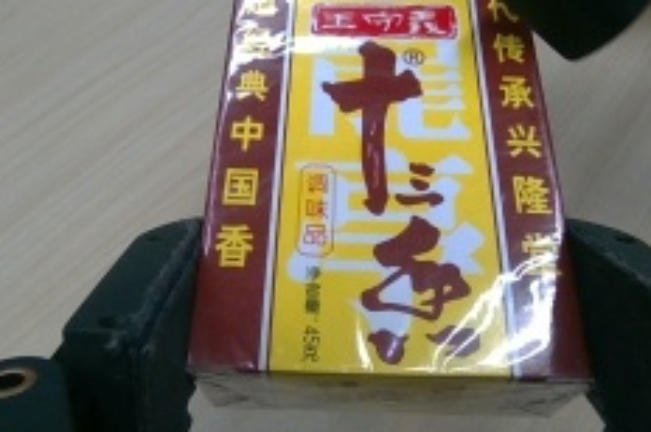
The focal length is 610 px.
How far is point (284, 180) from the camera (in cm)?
8.8
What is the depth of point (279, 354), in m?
0.077
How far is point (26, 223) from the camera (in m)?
0.255
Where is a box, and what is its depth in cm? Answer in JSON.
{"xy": [388, 293], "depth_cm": 8.1}
